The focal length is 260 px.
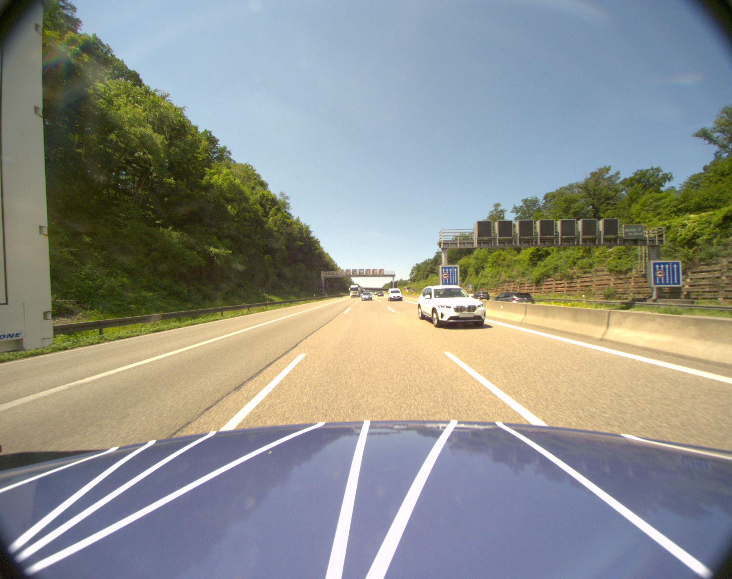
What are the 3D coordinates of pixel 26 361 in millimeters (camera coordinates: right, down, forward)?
(-2706, 547, 2039)

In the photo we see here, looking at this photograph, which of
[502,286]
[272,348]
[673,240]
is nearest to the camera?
[272,348]

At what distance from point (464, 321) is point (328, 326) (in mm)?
6219

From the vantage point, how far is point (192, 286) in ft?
83.3

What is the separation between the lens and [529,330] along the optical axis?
9.42m

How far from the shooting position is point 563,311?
27.2 feet

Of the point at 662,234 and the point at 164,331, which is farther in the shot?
the point at 662,234

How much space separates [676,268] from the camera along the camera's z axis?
2315cm

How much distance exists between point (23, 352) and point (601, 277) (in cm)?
4457

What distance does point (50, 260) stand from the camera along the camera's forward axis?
2107 millimetres

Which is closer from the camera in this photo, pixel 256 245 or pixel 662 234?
pixel 662 234

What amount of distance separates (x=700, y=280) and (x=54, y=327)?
38035mm

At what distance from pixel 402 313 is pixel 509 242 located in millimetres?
14039

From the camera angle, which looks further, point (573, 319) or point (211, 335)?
point (211, 335)

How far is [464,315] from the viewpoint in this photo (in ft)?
35.7

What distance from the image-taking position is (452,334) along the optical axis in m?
9.18

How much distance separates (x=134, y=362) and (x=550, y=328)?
12.6 m

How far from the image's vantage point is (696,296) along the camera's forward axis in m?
22.8

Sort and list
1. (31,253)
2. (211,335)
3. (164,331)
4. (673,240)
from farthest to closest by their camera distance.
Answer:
(673,240), (164,331), (211,335), (31,253)

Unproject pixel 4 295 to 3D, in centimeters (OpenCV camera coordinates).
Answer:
(-270, 2, 191)

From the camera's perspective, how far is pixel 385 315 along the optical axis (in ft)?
53.3

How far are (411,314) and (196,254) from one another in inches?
904

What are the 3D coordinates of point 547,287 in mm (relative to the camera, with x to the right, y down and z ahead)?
(29905, -714, 42616)
